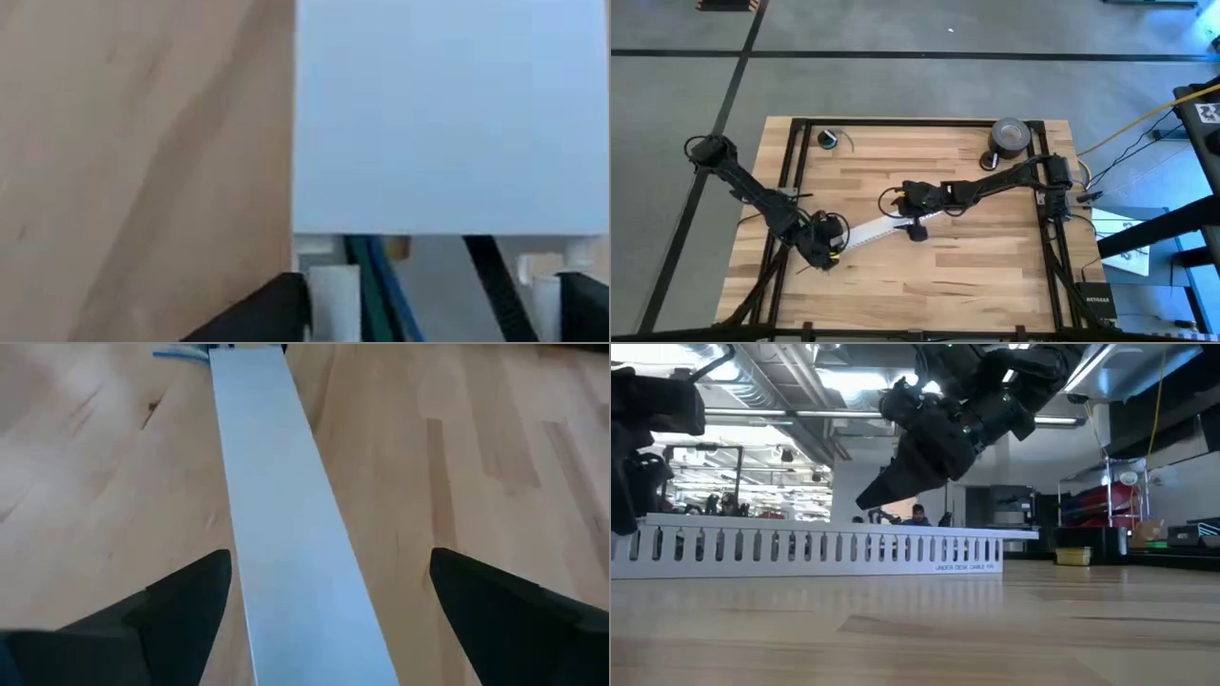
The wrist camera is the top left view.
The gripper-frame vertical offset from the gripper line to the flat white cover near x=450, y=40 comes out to 0.046 meters up.
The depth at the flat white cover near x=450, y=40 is 0.096 meters.
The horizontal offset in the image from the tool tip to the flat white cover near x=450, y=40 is 0.005 meters to the right.
